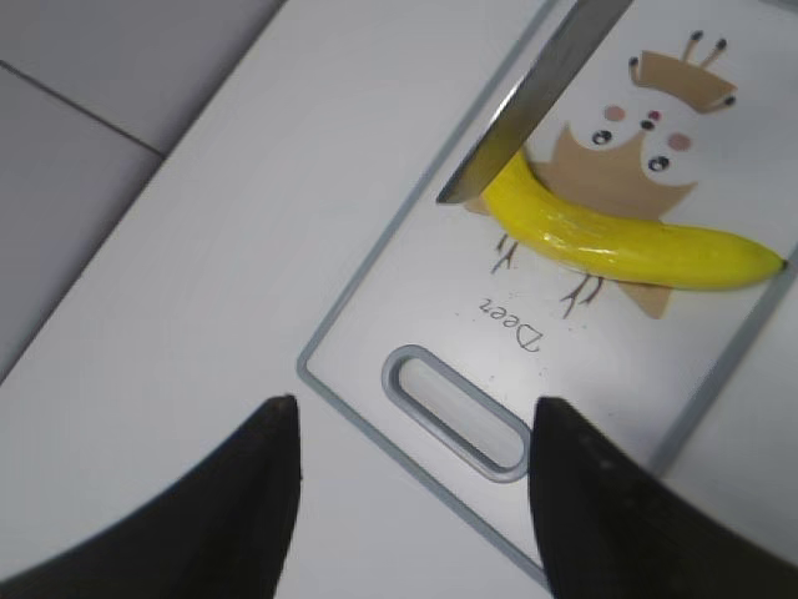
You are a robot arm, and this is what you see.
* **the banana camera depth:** 13.2 in
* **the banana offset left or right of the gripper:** 4.8 in right
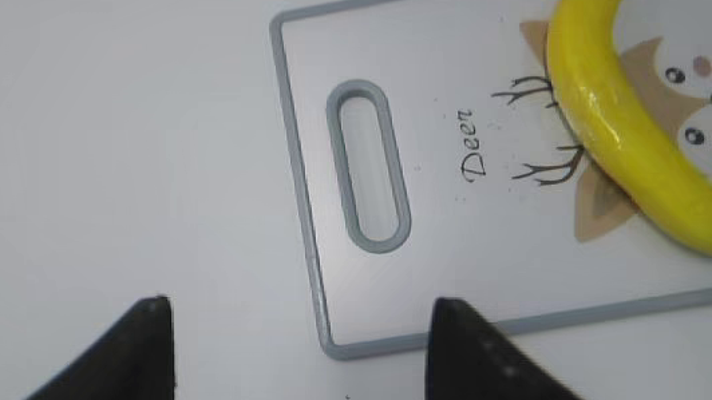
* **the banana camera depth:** 14.7 in
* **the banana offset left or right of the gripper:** 7.0 in right
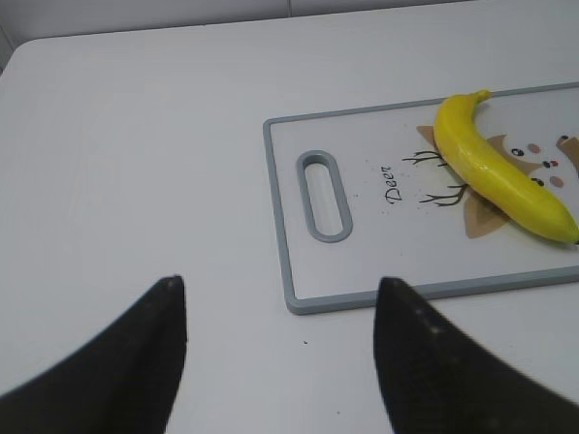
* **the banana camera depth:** 16.3 in
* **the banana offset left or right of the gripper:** 7.0 in right
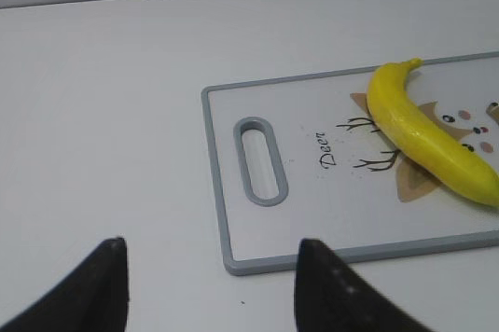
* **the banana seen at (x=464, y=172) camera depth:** 15.0 in
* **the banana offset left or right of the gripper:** 8.3 in right
